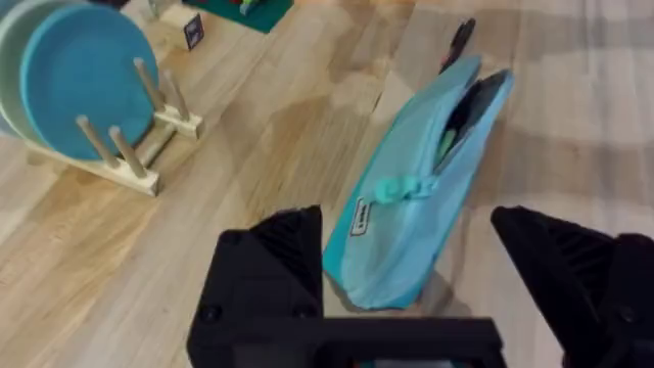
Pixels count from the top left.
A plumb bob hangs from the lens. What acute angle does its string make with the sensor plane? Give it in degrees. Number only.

59

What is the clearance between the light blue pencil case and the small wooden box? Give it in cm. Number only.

23.9

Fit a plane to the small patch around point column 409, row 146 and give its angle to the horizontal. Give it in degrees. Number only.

61

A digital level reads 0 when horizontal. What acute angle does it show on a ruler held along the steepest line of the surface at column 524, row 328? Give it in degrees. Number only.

0

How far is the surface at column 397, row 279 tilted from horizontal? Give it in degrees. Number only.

63

